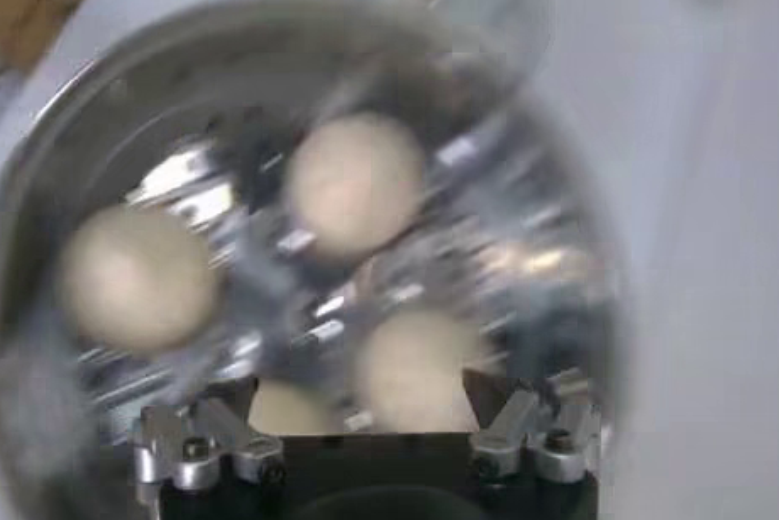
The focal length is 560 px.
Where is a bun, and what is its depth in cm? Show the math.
Pixel: (356, 183)
Edges: (298, 220), (414, 144)
Apparent size = √((414 − 298)² + (220 − 144)²) = 139 px
Actual size ≈ 7.7 cm
Depth = focal length × actual size / apparent size = 560 × 7.7 / 139 = 31.0 cm
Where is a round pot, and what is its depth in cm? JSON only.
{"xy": [41, 232], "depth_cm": 26.3}
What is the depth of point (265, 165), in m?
0.33
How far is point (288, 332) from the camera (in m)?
0.31
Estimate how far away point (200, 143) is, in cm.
32.0
